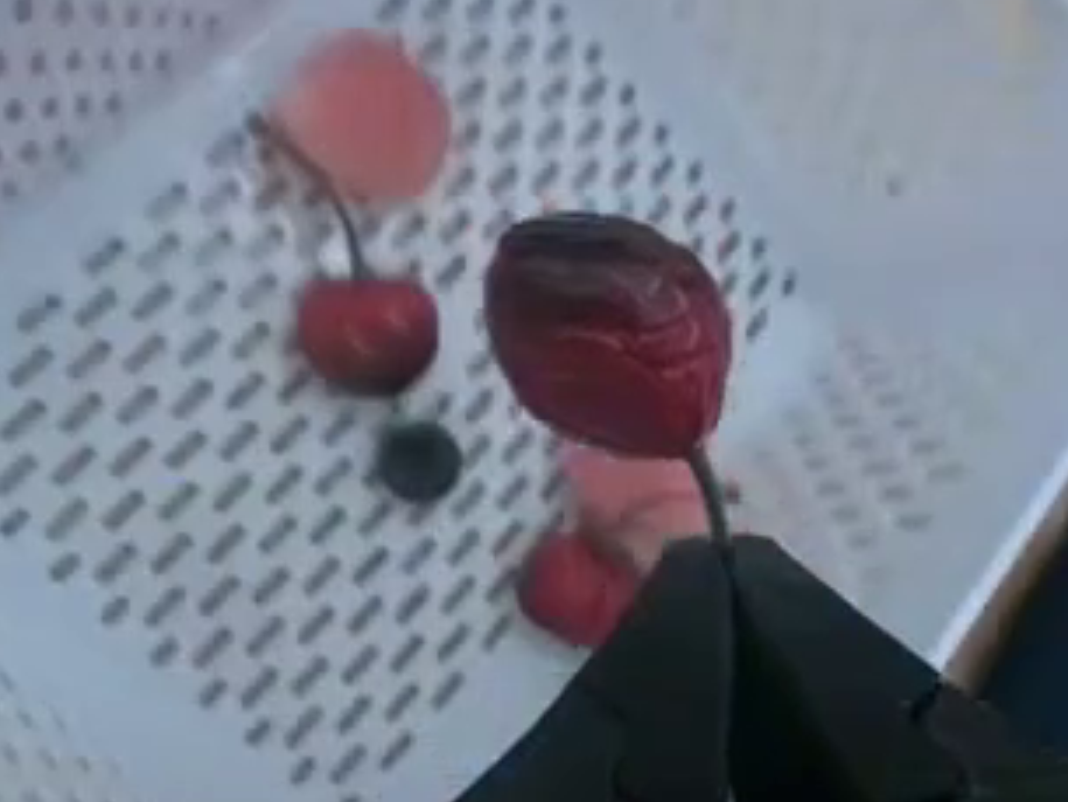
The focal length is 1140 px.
Could you estimate how far the small dark red fruit near 369,330 is from the camera?
Roughly 20.7 cm
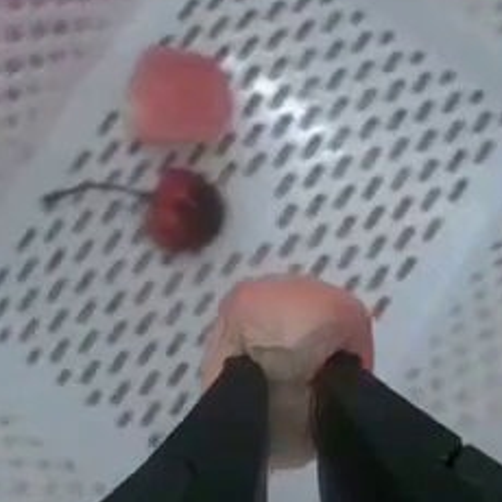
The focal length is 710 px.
Could you estimate how far the small red stemmed fruit near 186,212 is from the camera?
Roughly 20.1 cm
